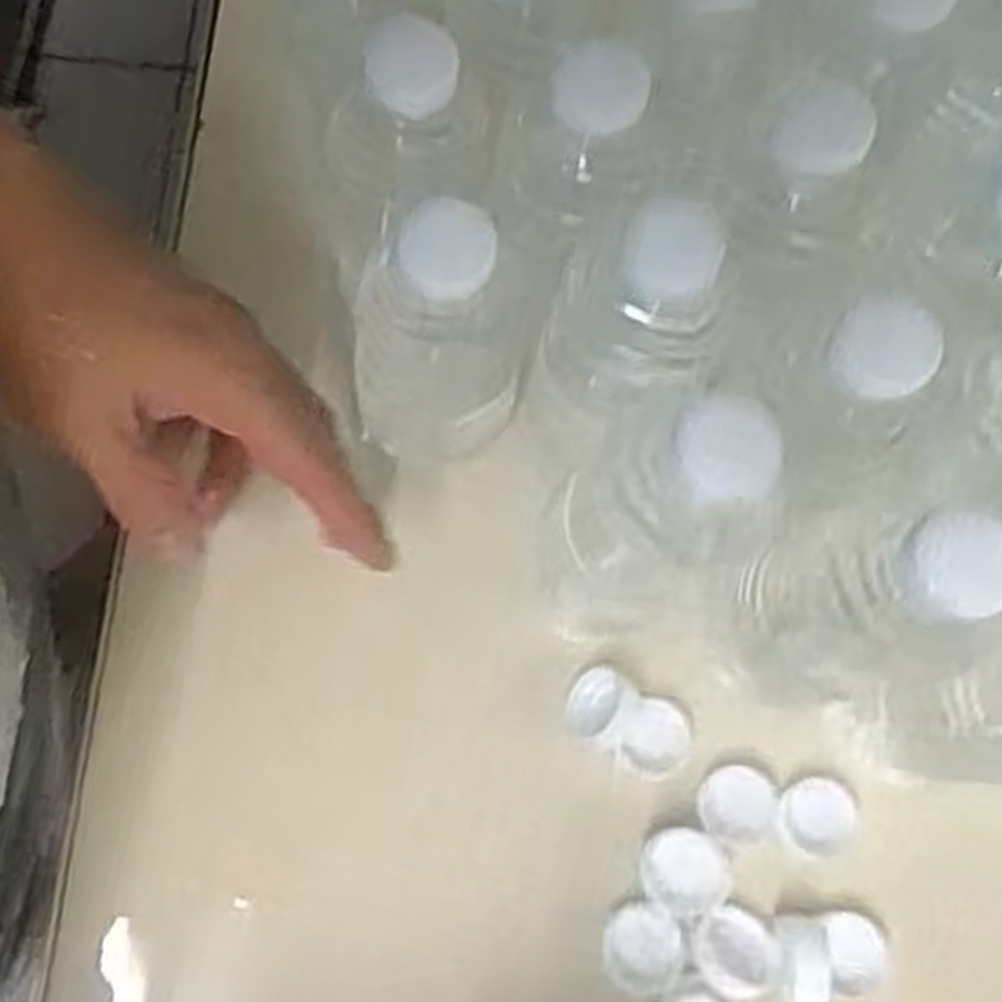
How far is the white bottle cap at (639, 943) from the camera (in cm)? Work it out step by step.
Edge pixels: (644, 900), (644, 998)
True span ≈ 3.4 cm
Span in pixels = 998 − 900 = 98 px
Focal length ≈ 1260 px
Depth = focal length × true span / span in pixels = 1260 × 3.4 / 98 = 43.7 cm
